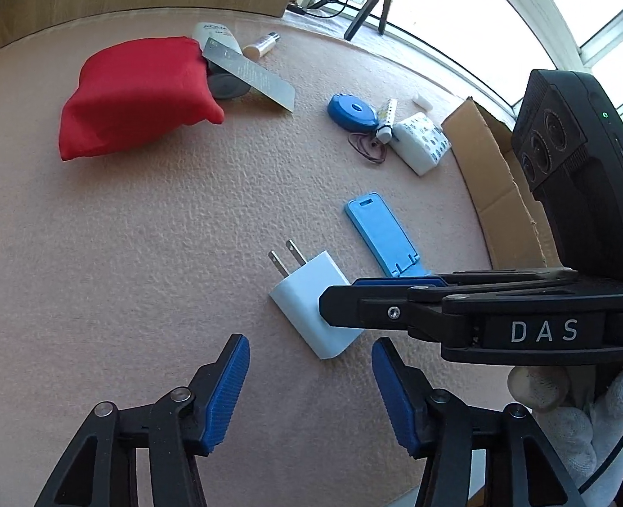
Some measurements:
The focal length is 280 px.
lens-to-cardboard box @ (502, 185) distance:
0.241 metres.
measured depth of the point at (334, 301):
0.122 metres.
the point at (275, 365) distance from lens:
0.137 metres.
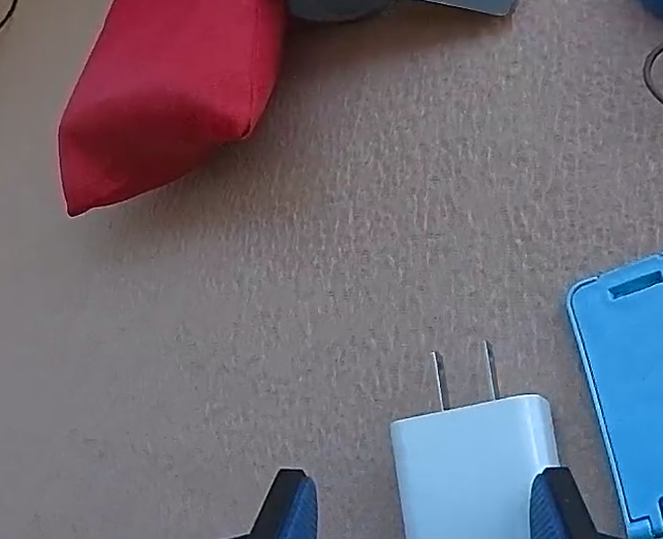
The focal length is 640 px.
lens-to-white charger @ (475, 500) distance:
0.126 metres.
measured depth of the red pouch @ (170, 61):
0.211 metres.
the pink table @ (315, 247) distance from lens:
0.211 metres.
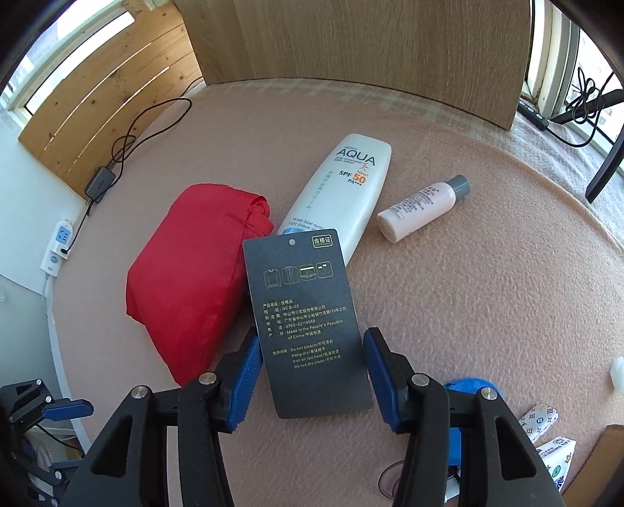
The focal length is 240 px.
lens-to-point at (243, 260) distance:
0.123 metres.
measured depth of the point at (241, 221):
0.129 metres.
the red fabric pouch @ (190, 285) distance from lens:
0.121 metres.
